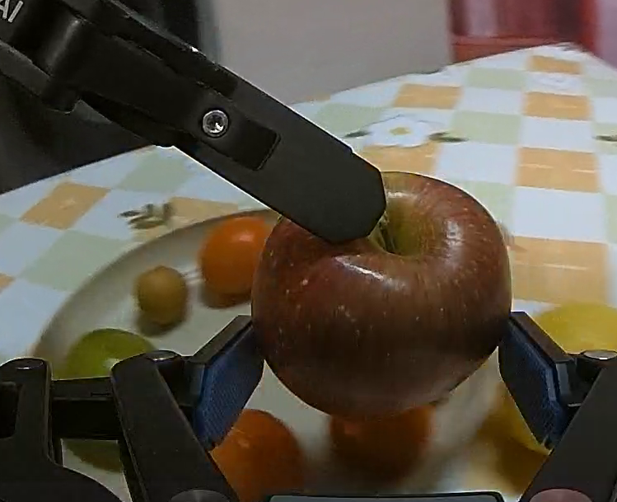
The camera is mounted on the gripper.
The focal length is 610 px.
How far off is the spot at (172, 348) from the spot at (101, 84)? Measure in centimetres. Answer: 20 centimetres.
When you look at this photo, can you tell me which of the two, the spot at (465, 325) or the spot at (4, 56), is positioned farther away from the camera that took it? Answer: The spot at (465, 325).
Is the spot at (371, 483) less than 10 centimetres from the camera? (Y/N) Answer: N.
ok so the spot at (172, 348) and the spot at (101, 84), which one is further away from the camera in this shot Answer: The spot at (172, 348).
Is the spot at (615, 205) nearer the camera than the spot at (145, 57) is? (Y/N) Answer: N.
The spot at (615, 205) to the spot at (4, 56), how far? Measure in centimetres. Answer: 33 centimetres.
